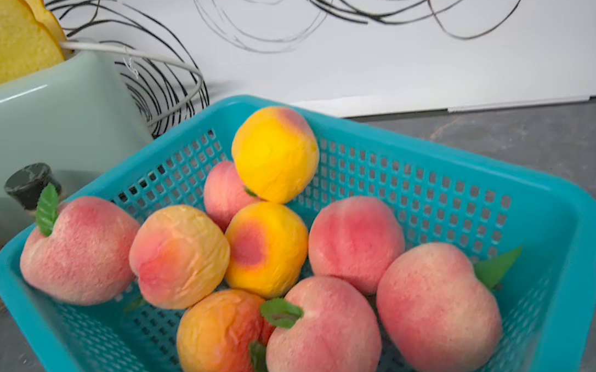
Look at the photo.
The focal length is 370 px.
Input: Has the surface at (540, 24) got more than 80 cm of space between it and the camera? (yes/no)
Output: no
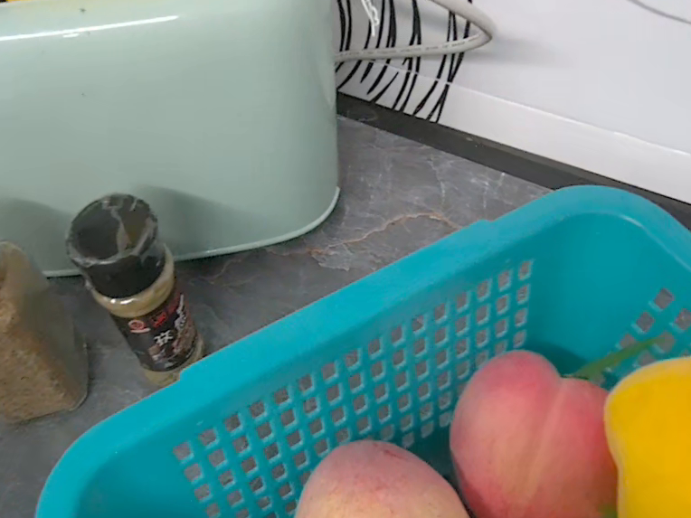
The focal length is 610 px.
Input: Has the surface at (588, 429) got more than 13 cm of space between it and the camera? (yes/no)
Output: yes
